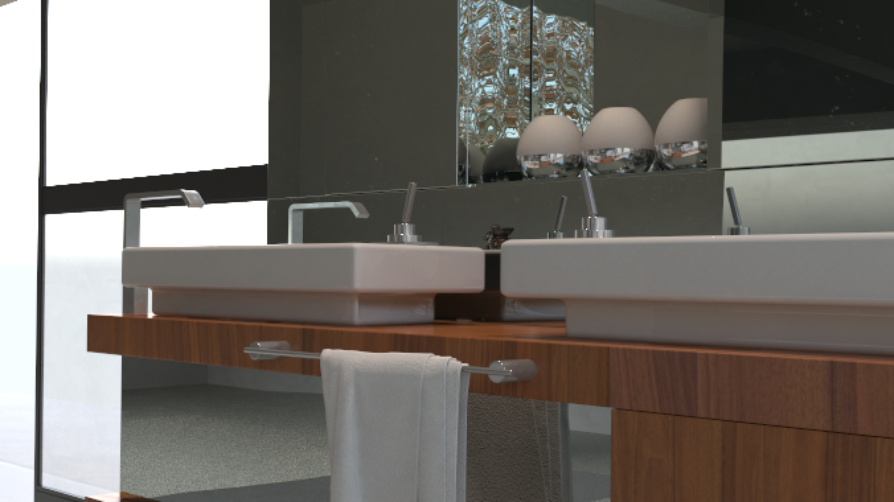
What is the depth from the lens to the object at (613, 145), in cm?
221.5
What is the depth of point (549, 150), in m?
2.264
